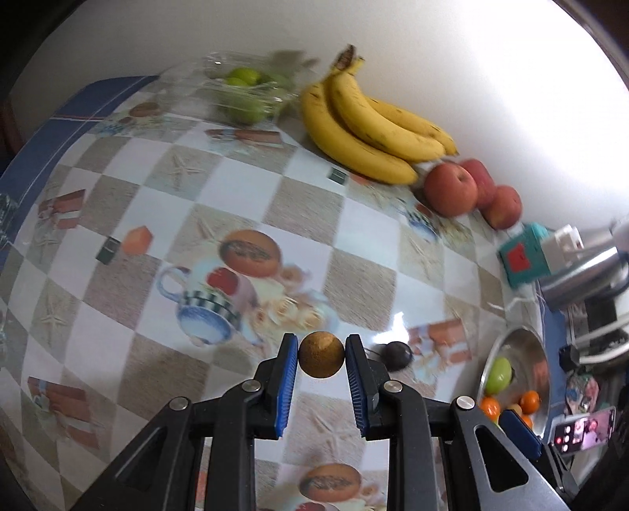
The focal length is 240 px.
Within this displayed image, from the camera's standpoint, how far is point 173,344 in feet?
0.49

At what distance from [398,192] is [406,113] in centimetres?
11.0

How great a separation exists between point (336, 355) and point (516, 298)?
1.162 ft

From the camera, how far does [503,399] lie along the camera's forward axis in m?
0.22

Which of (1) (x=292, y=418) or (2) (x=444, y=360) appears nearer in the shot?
(1) (x=292, y=418)

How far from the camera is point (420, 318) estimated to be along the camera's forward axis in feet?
0.71

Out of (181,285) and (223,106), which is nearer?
(181,285)

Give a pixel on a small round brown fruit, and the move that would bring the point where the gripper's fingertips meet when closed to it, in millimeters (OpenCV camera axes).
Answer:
(321, 355), offset (2, 5, -12)

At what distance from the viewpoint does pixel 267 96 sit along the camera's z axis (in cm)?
21.2

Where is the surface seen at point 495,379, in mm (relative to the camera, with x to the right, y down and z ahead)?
(185, 107, 187)

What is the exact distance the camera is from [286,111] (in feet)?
0.84

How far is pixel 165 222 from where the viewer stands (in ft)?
0.58

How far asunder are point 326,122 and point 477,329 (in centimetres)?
29.7

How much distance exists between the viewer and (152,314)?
151 millimetres

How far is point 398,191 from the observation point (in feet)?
0.91

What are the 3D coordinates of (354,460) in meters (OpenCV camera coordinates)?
(0.029, 0.149, 0.154)

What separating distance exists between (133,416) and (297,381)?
0.441 ft

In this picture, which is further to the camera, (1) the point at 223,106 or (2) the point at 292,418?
(1) the point at 223,106
